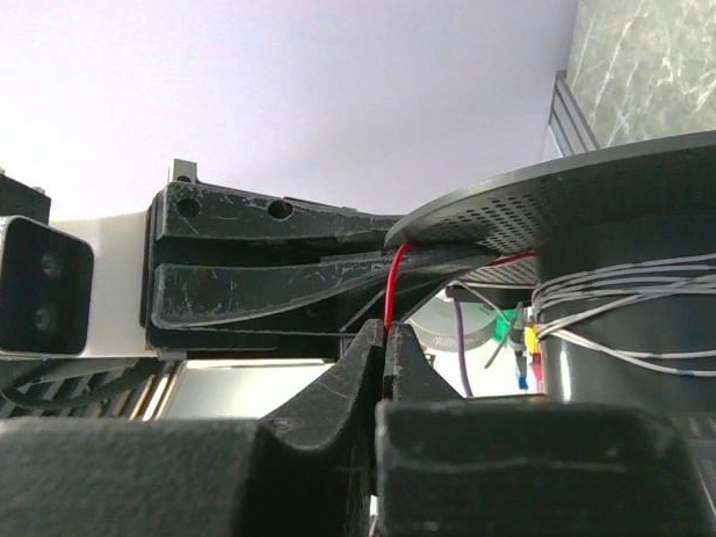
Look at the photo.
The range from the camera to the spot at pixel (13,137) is 78.0 cm.
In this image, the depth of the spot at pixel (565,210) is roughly 13.8 cm.
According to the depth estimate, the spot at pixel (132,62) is 68.1 cm from the camera.
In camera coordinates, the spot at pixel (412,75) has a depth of 65.2 cm.
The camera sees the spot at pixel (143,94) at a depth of 71.2 cm.
